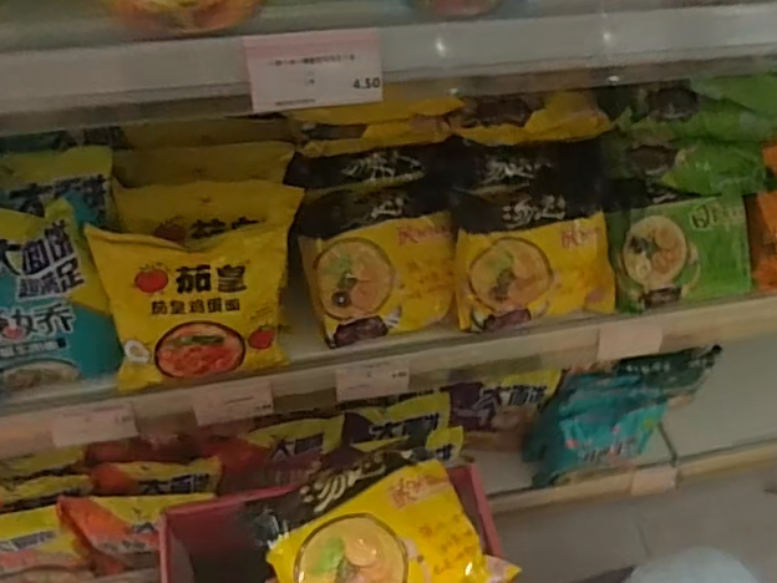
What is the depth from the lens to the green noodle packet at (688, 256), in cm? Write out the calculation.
Edges: (609, 249), (749, 249)
Physical span parallel to the image plane ≈ 13.4 cm
Apparent span = 749 - 609 = 140 px
Focal length ≈ 690 px
Depth = focal length × physical span / apparent span = 690 × 13.4 / 140 = 66.0 cm
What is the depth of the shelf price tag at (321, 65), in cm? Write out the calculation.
Edges: (247, 74), (381, 63)
Physical span parallel to the image plane ≈ 7.1 cm
Apparent span = √((381 - 247)² + (74 - 63)²) = 134 px
Depth = focal length × physical span / apparent span = 690 × 7.1 / 134 = 36.6 cm
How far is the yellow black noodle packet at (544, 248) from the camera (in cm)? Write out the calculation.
Edges: (454, 267), (612, 268)
Physical span parallel to the image plane ≈ 14.4 cm
Apparent span = √((612 - 454)² + (268 - 267)²) = 158 px
Depth = focal length × physical span / apparent span = 690 × 14.4 / 158 = 62.9 cm
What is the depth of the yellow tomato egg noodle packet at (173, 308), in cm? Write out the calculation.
Edges: (85, 238), (287, 238)
Physical span parallel to the image plane ≈ 16.3 cm
Apparent span = 287 - 85 = 202 px
Depth = focal length × physical span / apparent span = 690 × 16.3 / 202 = 55.7 cm
